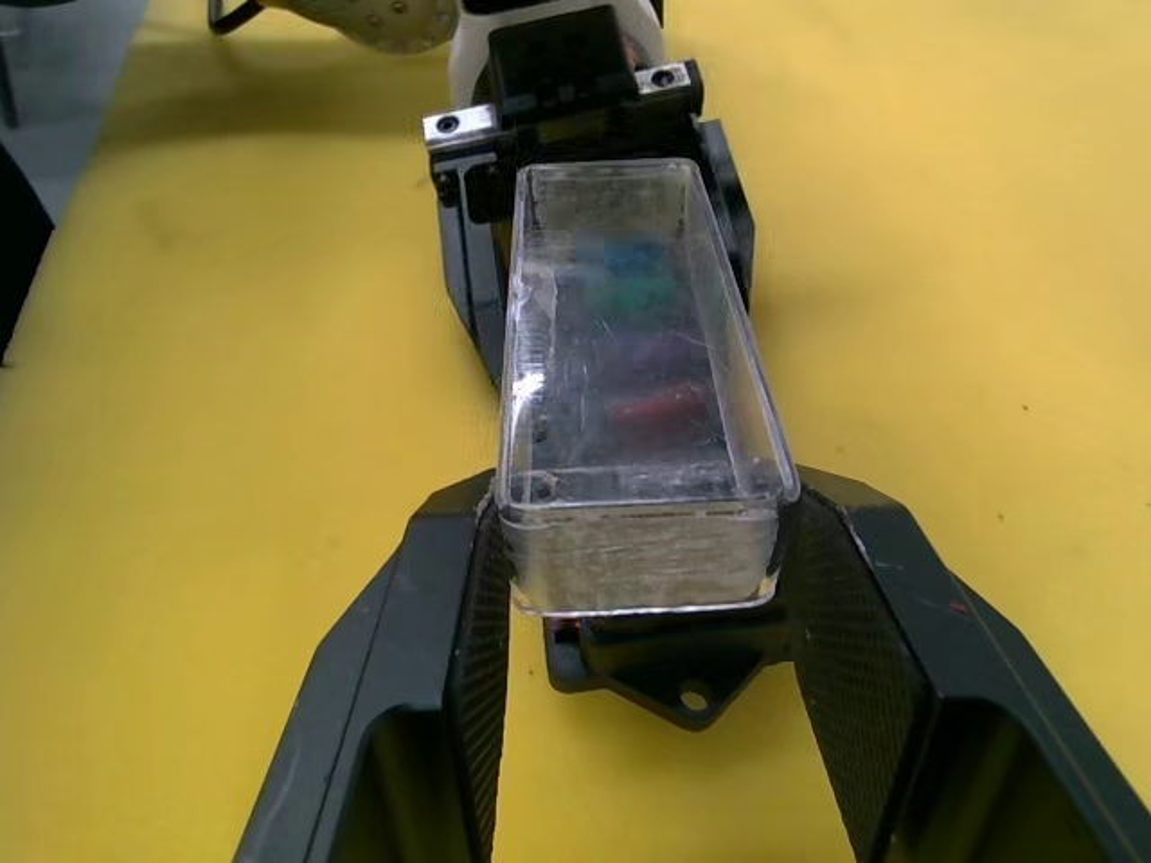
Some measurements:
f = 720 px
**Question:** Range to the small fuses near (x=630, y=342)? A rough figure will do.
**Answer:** Looks like 11 cm.

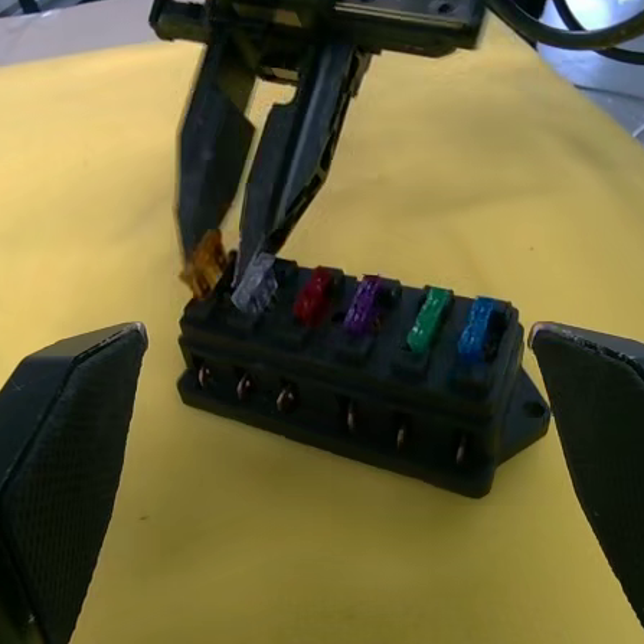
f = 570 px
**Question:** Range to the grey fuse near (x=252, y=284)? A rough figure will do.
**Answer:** Looks like 16 cm.

